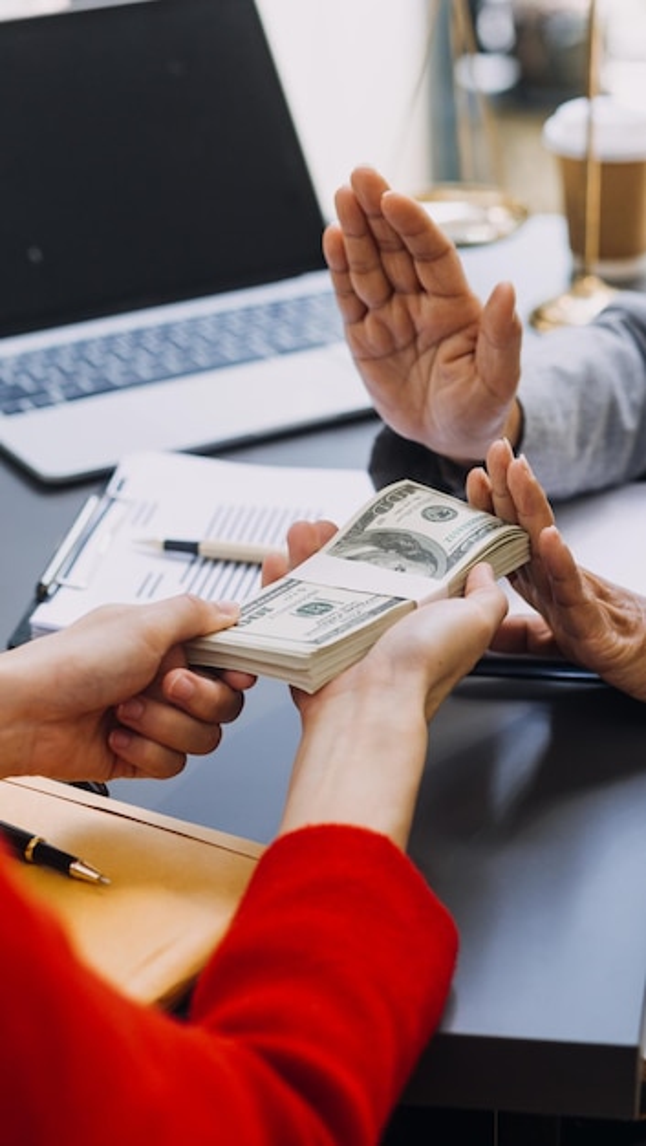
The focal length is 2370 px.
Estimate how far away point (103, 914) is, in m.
1.036
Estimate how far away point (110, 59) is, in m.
1.591
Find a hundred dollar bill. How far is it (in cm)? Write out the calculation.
Position in the image: (361, 586)
Opposite edges: (196, 663), (493, 517)
Size in pixels = sqrt((493 - 196)^2 + (663 - 517)^2) = 331 px
True size ≈ 16.0 cm
Distance = focal length * true size / size in pixels = 2370 * 16.0 / 331 = 114.6 cm
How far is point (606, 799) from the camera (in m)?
1.114
